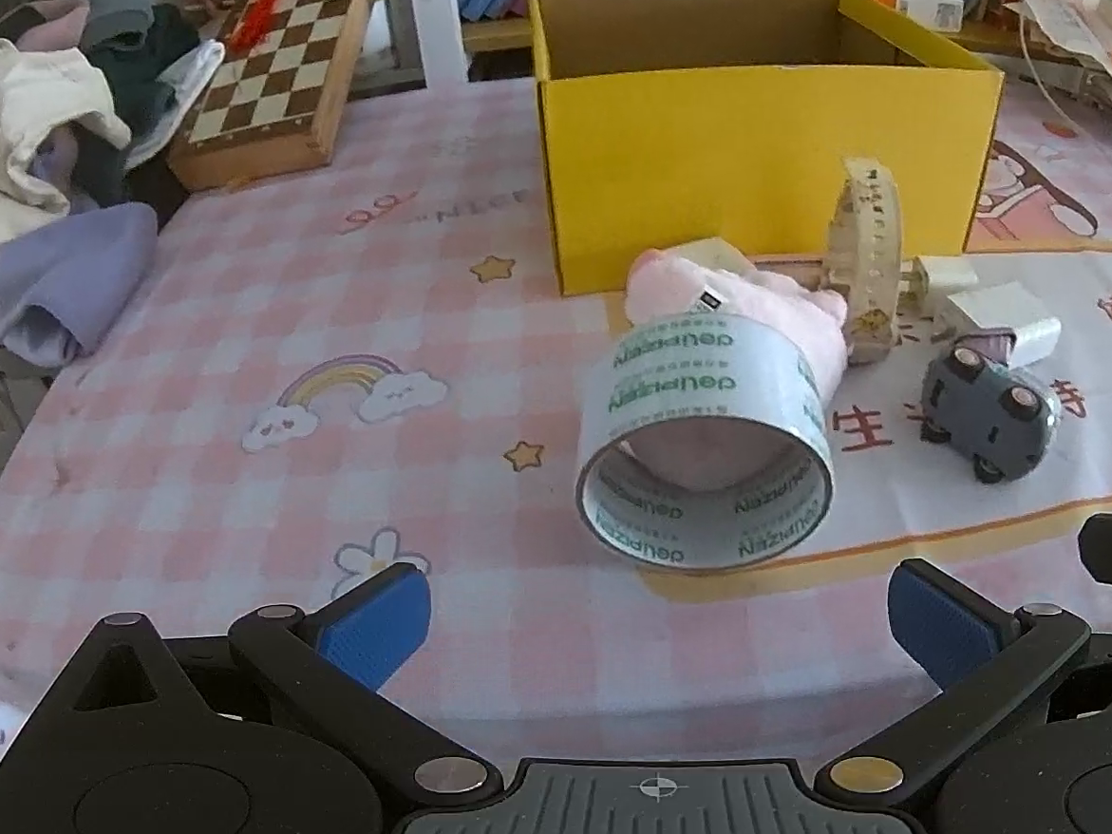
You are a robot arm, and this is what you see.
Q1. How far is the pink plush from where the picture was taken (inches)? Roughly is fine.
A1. 9 inches

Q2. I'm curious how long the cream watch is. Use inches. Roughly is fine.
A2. 4 inches

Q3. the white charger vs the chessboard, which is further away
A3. the chessboard

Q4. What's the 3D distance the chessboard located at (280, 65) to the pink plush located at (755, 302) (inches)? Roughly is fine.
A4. 20 inches

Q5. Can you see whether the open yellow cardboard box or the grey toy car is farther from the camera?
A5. the open yellow cardboard box

